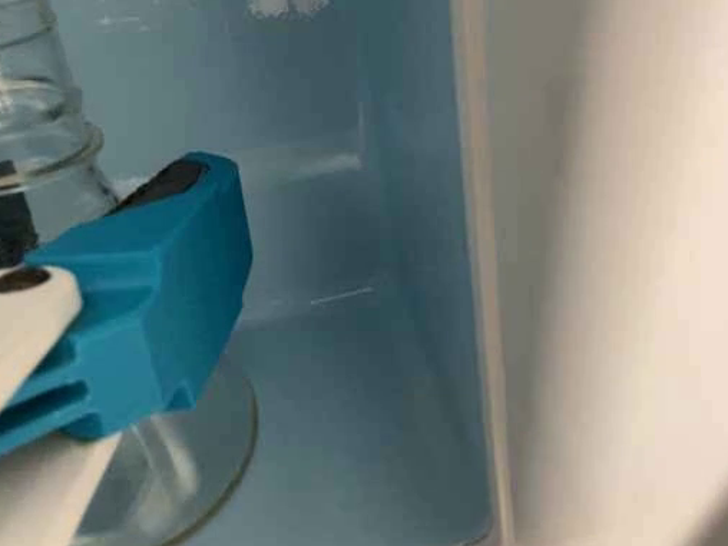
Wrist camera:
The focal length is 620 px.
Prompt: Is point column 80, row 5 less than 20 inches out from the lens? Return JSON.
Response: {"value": true}

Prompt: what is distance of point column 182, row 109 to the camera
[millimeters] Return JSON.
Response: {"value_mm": 214}

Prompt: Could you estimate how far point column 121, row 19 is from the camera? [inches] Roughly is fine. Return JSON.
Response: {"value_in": 8}

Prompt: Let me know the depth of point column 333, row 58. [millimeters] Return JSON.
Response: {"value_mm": 211}

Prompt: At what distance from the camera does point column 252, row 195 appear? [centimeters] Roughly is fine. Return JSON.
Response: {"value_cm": 21}

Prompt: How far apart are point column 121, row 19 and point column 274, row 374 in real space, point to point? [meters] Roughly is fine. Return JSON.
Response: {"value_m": 0.12}

